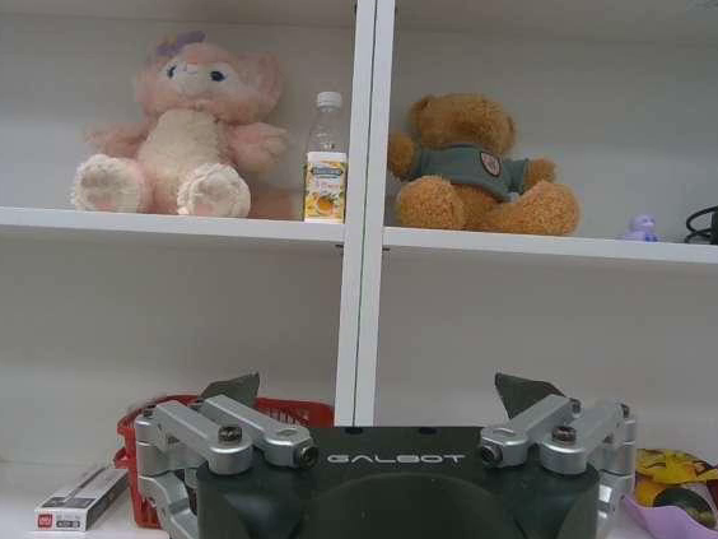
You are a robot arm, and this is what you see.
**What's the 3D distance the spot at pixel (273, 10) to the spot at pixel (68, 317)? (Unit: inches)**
21.0 inches

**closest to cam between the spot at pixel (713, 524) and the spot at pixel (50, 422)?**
the spot at pixel (713, 524)

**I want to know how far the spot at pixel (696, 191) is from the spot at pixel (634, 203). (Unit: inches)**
3.8 inches

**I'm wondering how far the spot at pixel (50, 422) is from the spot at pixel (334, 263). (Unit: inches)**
18.8 inches

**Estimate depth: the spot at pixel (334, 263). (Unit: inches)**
28.8 inches

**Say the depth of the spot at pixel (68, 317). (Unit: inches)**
28.6 inches

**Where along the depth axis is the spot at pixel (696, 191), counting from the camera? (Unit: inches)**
29.2 inches

